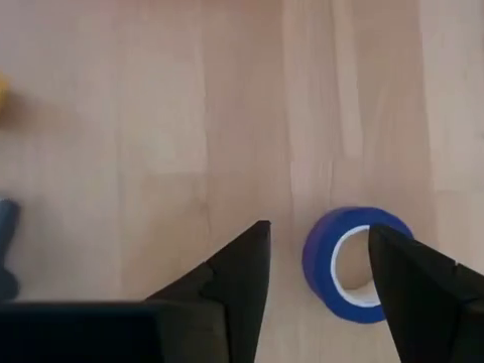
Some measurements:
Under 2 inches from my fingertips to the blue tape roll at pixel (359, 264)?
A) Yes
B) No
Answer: B
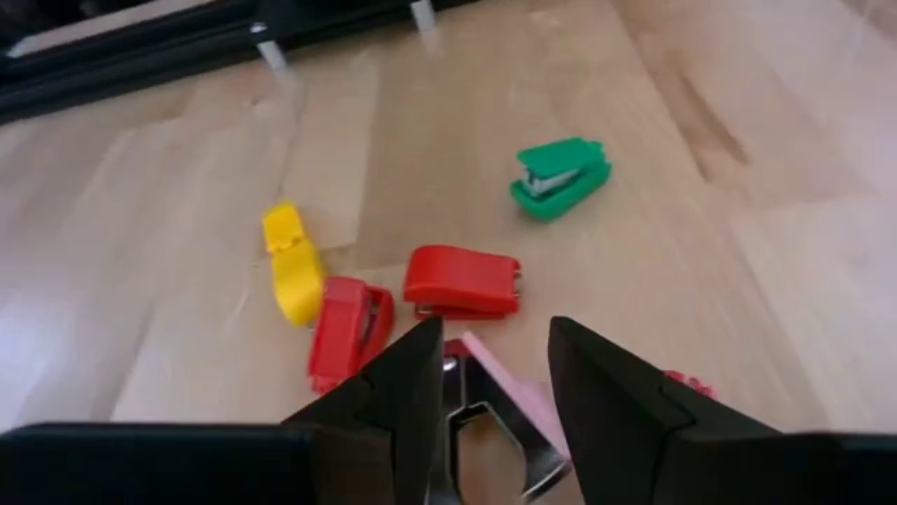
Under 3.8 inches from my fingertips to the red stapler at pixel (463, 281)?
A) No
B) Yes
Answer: B
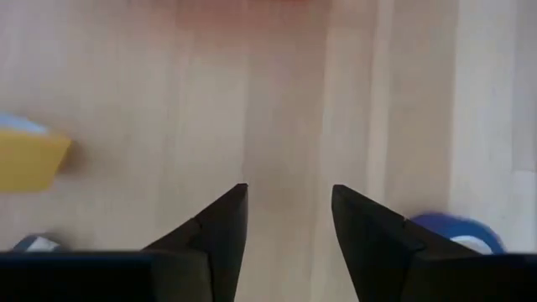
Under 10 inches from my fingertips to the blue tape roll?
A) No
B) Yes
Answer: B
